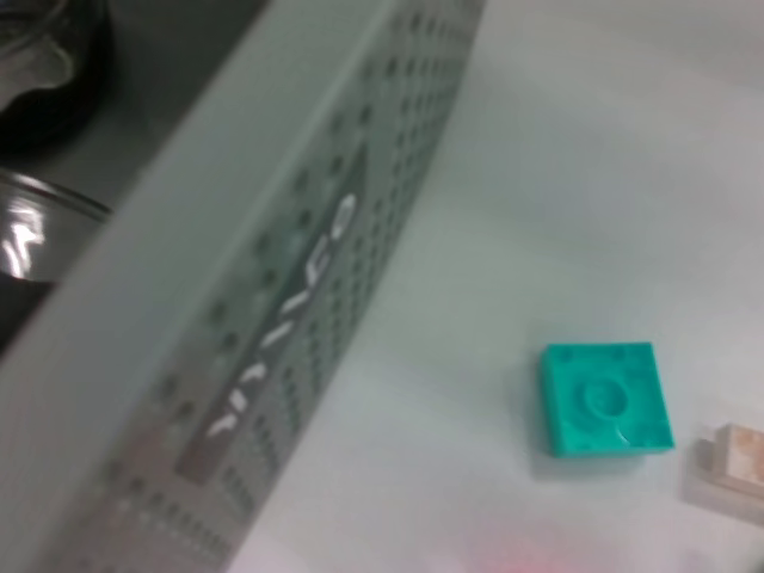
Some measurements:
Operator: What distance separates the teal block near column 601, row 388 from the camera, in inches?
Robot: I'd estimate 8.4 inches.
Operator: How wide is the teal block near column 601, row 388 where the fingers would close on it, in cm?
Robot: About 3.3 centimetres, judging by the image.
